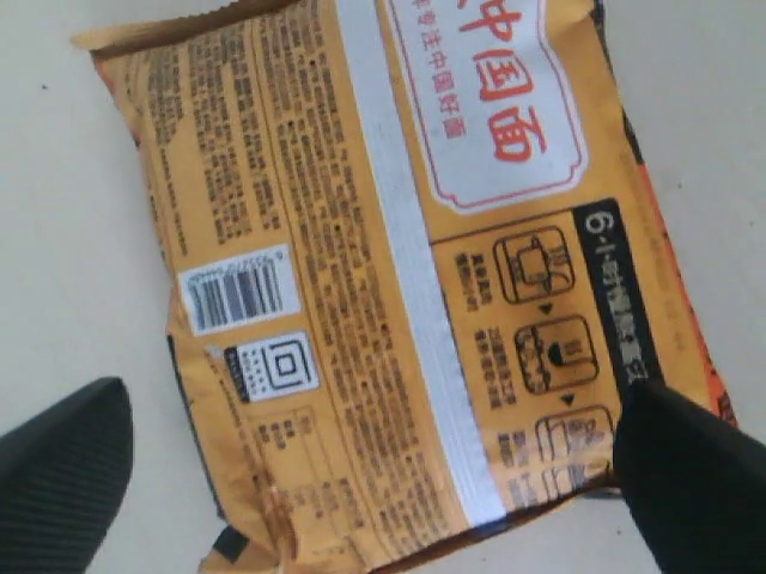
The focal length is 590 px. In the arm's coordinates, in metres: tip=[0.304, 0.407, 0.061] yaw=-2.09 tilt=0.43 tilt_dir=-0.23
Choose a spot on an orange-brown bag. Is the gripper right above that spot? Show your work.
Orange-brown bag: pixel (396, 275)
Spot straight below the gripper: (385, 402)
Gap right in the image ≈ 0.002 m
Gap up in the image ≈ 0.029 m
Image right, in the arm's axes = (cos(yaw), sin(yaw)) = (cos(-2.09), sin(-2.09)) = (-0.496, -0.868)
Image up, in the arm's axes = (-sin(yaw), cos(yaw)) = (0.868, -0.496)
Move = gap right × image right + gap up × image up = 0.002 × (-0.496, -0.868) + 0.029 × (0.868, -0.496) = (0.024, -0.016) m
Target = tip + move = (0.304, 0.407) + (0.024, -0.016) = (0.328, 0.391) m
Length of the move = √(0.024² + (-0.016)²) = 0.029 m
Lined up (within 0.02 m)? 0.029 ≥ 0.02, so no
